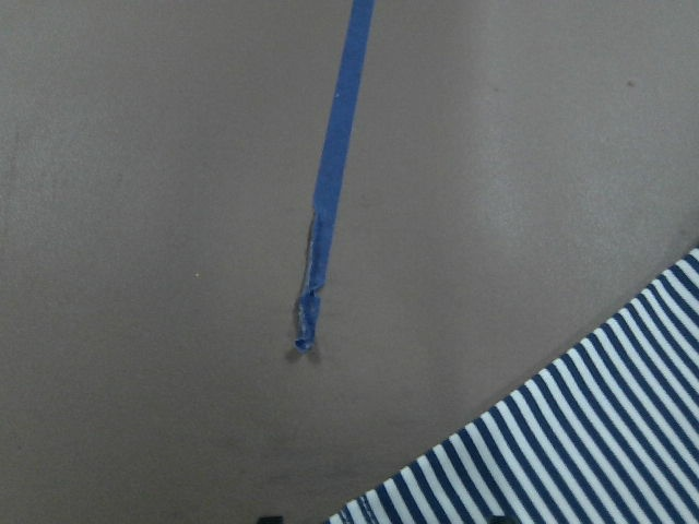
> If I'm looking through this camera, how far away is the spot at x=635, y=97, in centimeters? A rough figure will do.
22 cm
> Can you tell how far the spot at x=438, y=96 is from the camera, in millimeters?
216 mm
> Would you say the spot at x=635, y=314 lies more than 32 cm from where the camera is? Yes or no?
no
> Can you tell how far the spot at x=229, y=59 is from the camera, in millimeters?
222 mm
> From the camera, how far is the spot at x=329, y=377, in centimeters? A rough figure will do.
17 cm
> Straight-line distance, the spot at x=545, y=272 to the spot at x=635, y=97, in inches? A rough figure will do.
4 in
